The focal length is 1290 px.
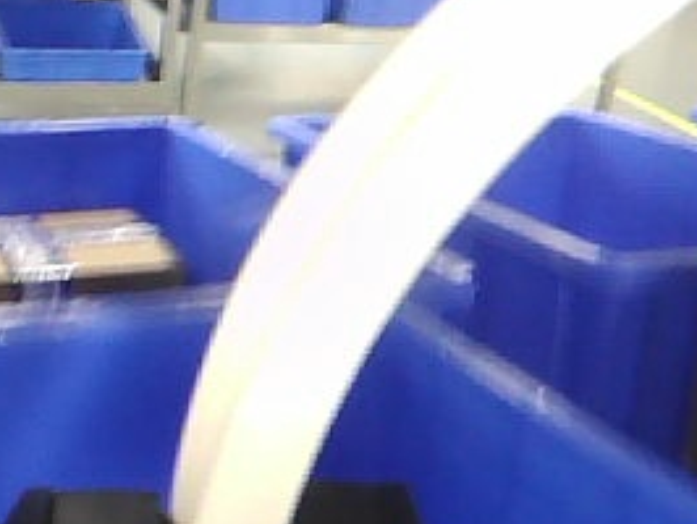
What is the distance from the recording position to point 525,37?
0.094 metres

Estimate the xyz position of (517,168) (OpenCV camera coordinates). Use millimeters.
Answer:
(159, -90, 1267)

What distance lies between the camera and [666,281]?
779 millimetres

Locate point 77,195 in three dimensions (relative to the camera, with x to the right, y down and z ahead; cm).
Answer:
(-21.8, -5.4, 102.6)

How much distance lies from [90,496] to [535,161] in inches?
46.68

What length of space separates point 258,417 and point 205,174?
89.6 cm

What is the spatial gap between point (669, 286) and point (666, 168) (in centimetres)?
43.5

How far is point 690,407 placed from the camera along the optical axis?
81.8 centimetres

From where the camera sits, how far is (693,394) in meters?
0.814

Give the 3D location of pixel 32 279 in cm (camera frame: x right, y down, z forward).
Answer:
(-21.9, 1.2, 88.4)

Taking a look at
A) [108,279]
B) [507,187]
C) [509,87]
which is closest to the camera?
[509,87]

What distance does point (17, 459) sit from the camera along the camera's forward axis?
58.0cm

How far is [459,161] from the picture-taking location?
0.314 feet

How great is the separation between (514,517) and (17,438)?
220 mm

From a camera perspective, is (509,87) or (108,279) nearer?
(509,87)

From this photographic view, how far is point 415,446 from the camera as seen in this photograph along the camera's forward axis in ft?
2.052

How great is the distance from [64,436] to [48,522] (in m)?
0.499

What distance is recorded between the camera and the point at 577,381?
80.2 centimetres

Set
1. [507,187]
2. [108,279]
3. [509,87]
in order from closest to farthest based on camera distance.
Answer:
[509,87] < [108,279] < [507,187]

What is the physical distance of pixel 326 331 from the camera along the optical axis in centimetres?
9.8

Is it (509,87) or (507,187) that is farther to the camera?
(507,187)

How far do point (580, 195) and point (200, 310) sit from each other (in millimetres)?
733
